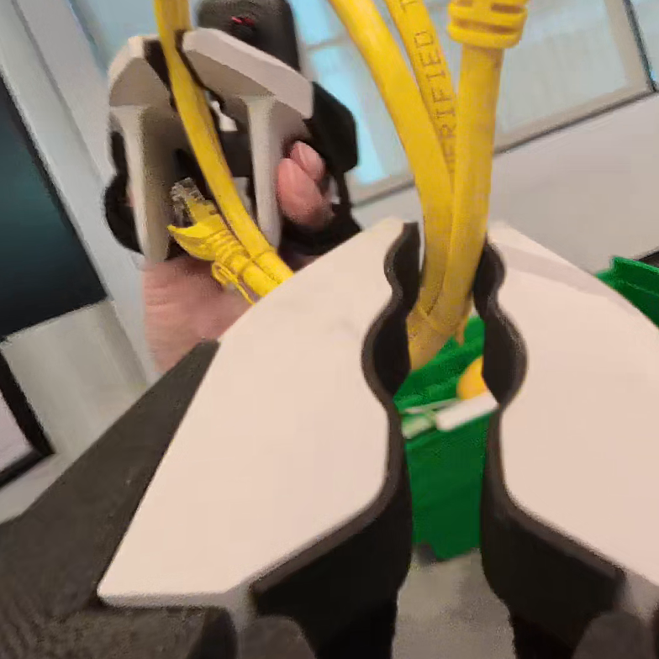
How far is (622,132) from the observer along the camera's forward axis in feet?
9.397

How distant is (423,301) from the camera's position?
130 millimetres

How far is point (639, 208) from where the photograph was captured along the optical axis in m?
2.948

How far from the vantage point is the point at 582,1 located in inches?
110.06

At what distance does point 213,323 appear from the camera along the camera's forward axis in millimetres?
266

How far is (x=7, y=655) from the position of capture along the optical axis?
0.224ft

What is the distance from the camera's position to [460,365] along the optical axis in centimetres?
66.5

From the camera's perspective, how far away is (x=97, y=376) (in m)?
2.833

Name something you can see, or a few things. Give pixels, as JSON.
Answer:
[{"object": "yellow network cable", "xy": [408, 33]}]
